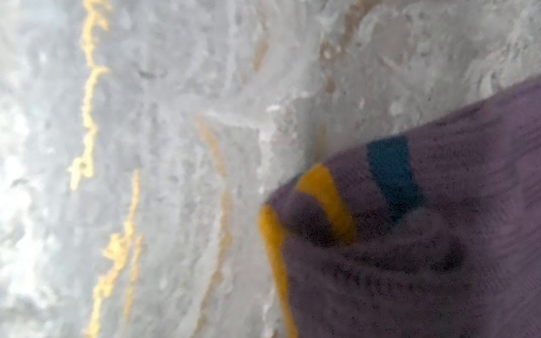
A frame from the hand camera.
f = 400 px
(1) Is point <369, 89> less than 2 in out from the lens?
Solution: No
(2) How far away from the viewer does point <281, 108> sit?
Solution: 8.7 cm
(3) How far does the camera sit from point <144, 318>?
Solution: 8.6 cm
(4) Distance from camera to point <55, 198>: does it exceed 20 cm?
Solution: No
